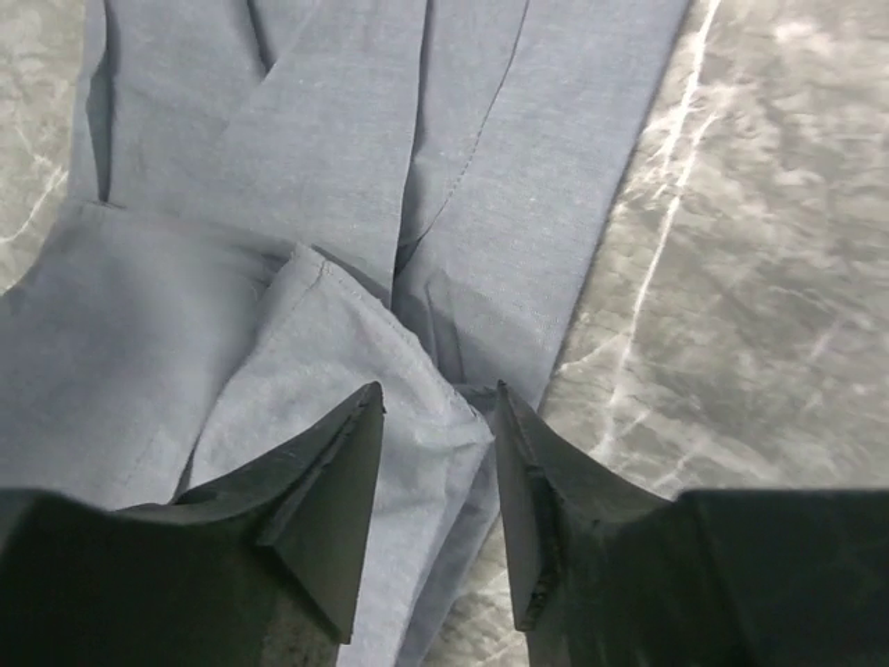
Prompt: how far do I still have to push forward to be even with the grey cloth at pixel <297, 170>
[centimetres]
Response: about 13.4 centimetres

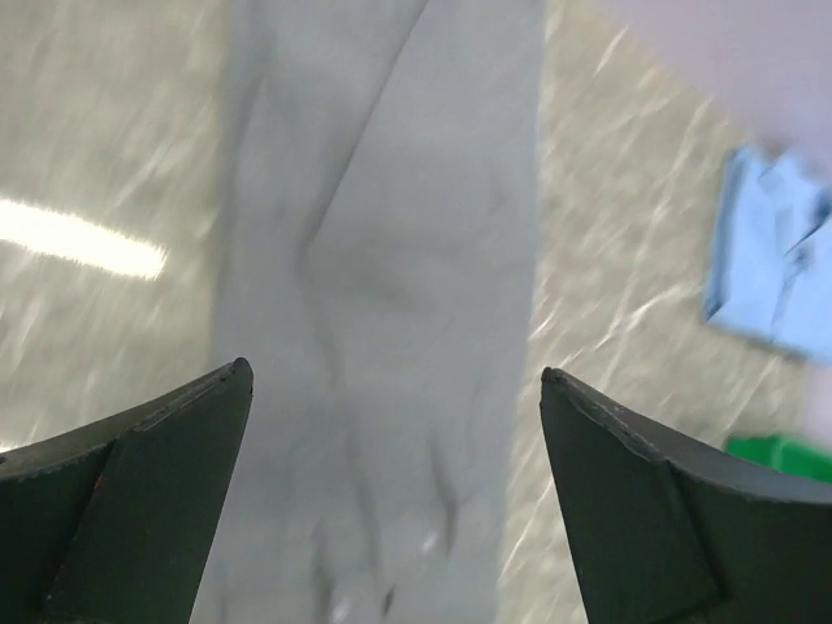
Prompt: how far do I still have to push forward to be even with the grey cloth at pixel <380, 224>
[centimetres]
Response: about 21.6 centimetres

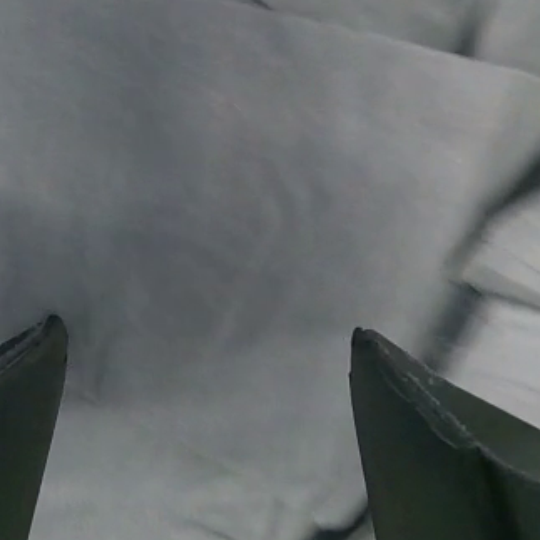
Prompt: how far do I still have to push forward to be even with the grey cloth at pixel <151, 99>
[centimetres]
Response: about 3.9 centimetres

